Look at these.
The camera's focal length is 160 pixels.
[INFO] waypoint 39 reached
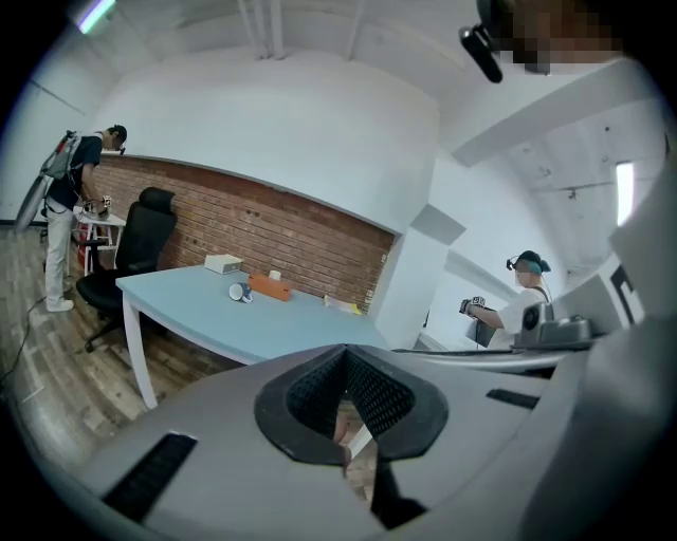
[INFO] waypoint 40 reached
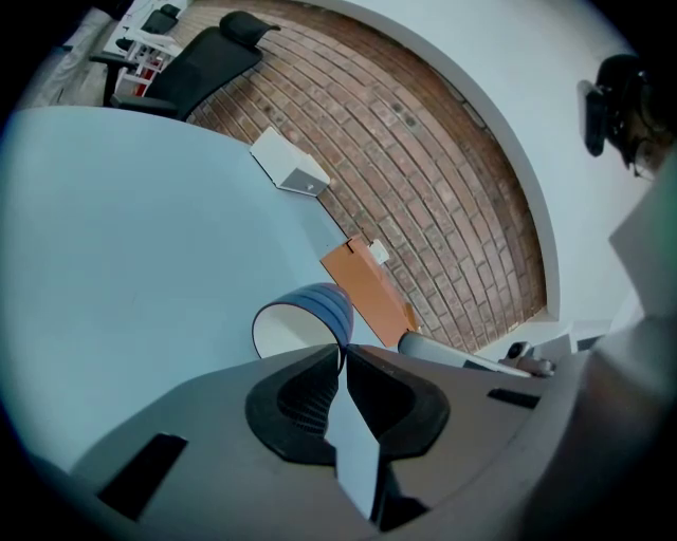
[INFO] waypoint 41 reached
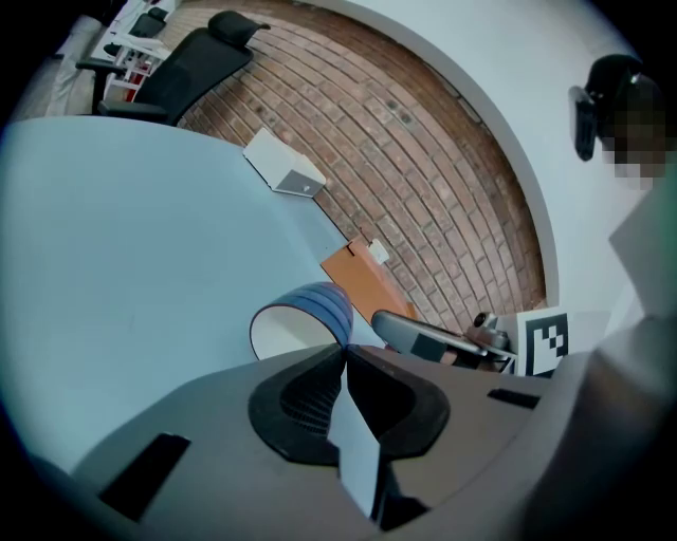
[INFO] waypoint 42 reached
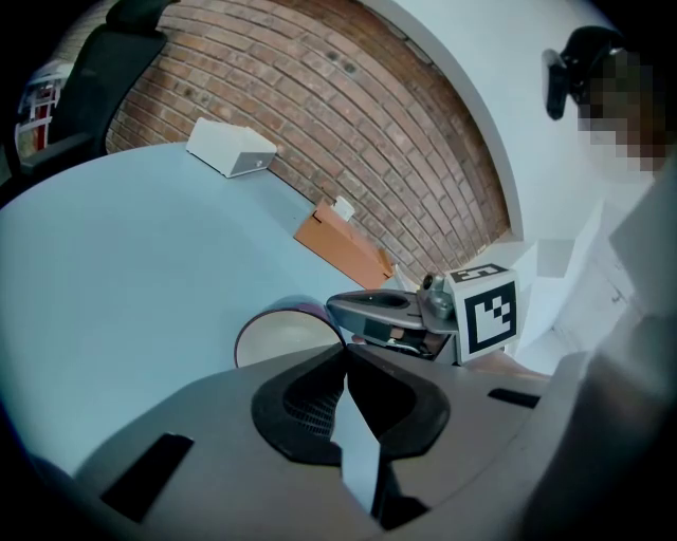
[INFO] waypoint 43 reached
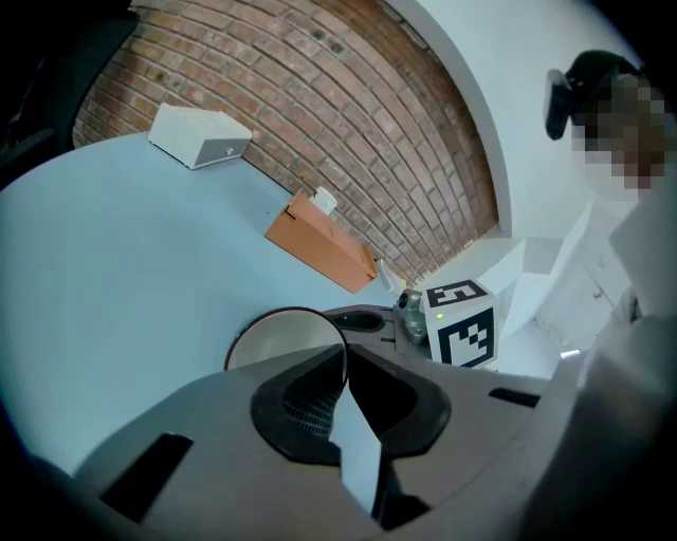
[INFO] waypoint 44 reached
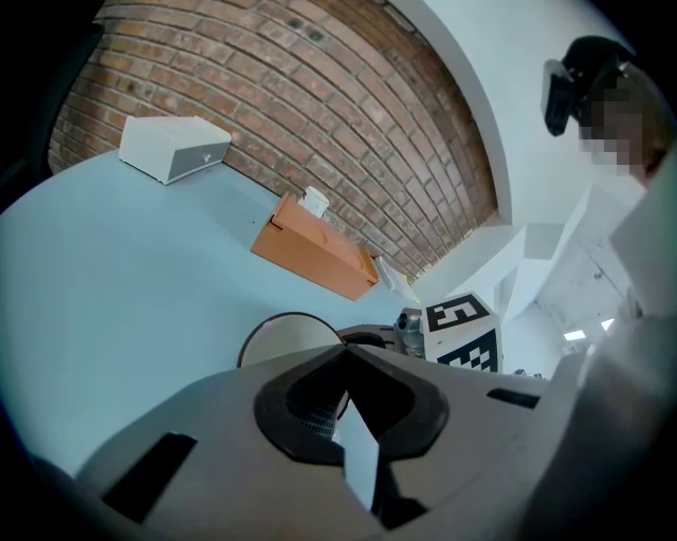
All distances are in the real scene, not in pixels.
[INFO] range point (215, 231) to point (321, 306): 21.6 cm
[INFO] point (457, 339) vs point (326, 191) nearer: point (457, 339)
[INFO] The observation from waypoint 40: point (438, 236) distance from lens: 50.8 cm
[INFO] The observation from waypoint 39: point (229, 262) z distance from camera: 89.0 cm
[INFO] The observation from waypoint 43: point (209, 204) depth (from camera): 20.6 cm
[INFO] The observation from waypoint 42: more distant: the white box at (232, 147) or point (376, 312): the white box at (232, 147)
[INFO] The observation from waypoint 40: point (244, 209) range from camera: 20.6 cm
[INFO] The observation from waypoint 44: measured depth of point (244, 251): 22.8 cm
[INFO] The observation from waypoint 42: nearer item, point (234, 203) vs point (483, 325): point (483, 325)
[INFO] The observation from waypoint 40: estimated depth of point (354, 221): 55.0 cm
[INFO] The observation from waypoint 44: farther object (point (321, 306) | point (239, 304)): point (321, 306)
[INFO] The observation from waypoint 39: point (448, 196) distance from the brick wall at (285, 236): 117.6 cm
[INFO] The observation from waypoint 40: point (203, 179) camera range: 16.1 cm
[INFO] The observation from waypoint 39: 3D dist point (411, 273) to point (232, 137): 163.7 cm
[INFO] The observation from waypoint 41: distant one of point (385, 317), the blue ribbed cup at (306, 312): point (385, 317)
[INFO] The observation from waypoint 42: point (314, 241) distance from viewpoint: 32.4 cm
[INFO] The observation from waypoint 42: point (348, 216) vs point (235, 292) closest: point (235, 292)
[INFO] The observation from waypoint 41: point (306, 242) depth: 31.5 cm
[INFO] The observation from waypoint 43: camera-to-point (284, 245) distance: 28.3 cm
